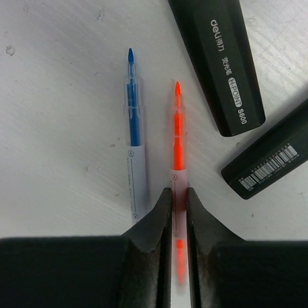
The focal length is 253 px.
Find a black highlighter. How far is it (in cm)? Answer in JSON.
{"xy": [219, 64], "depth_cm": 10.8}
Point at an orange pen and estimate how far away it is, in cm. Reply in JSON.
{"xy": [177, 135], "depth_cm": 13.4}
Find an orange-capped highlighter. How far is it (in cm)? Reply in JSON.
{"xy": [306, 129], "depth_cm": 12.1}
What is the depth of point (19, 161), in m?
0.141
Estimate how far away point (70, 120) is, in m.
0.132
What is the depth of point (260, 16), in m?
0.113
